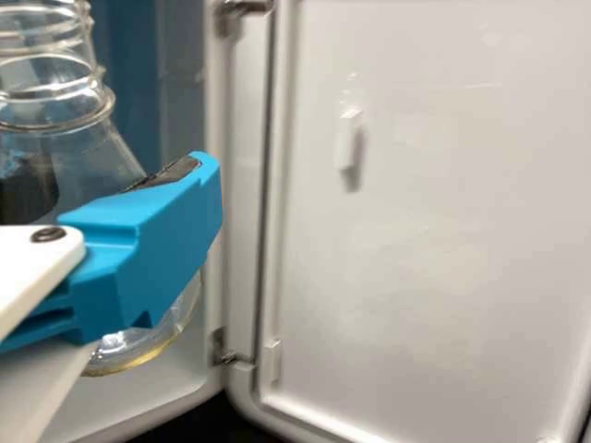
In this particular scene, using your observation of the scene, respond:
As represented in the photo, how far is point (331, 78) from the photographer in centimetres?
24.4

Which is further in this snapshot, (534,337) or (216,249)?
(216,249)

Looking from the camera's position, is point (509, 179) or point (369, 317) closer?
point (509, 179)

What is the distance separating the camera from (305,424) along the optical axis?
1.012ft

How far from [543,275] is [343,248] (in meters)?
0.11

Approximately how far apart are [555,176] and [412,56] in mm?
96

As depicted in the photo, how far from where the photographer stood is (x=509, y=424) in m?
0.24

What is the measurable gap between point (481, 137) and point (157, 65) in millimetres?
249

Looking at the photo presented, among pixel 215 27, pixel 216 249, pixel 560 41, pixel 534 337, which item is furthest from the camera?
pixel 216 249

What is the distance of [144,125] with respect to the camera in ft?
1.20

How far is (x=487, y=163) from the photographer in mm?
215

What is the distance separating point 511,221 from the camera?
8.46 inches

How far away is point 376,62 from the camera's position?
0.753 feet

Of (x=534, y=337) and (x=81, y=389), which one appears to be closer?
(x=534, y=337)

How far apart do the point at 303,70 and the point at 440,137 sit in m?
0.09

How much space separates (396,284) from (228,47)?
0.620ft

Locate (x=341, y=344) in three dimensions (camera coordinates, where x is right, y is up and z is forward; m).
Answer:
(0.034, -0.086, 0.283)

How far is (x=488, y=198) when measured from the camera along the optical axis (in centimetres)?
21.8

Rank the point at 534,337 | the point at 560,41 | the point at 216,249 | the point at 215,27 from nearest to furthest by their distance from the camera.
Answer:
the point at 560,41
the point at 534,337
the point at 215,27
the point at 216,249

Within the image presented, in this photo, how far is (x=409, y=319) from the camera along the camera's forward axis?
0.836ft

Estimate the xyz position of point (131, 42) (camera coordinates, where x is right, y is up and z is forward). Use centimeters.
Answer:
(-14.0, 15.6, 35.4)

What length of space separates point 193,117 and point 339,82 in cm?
11.4

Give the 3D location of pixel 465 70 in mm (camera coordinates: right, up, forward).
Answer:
(90, 79, 210)
